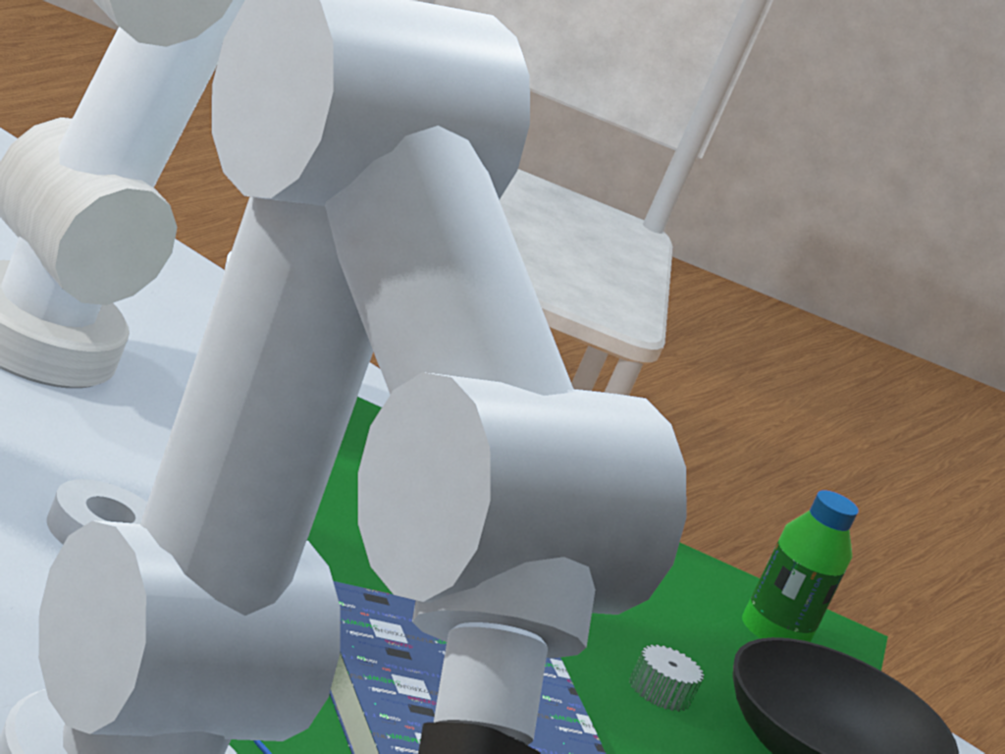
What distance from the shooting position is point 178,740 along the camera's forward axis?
1893 mm

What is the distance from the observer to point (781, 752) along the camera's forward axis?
227.7cm

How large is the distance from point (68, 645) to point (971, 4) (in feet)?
13.31

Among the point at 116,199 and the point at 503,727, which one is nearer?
the point at 503,727

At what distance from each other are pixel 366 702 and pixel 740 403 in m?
3.41

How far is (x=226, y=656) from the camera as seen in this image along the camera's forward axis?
186.3 cm

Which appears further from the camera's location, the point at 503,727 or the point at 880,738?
the point at 880,738

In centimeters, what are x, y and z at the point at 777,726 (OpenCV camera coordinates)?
(17.1, 21.7, 226.5)

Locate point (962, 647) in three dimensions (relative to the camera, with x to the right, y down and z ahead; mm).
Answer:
(632, 372, 5018)

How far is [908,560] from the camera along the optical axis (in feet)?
17.12

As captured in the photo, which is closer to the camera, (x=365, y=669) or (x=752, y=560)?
(x=365, y=669)

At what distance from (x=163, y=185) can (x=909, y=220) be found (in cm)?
127.5

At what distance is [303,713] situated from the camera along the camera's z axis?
75.17 inches

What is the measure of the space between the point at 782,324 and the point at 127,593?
4084 mm

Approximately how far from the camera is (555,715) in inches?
86.46

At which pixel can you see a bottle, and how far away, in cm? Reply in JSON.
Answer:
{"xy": [803, 570], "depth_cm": 244.3}

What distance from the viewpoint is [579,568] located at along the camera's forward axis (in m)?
1.73

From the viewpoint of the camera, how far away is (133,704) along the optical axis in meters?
1.85
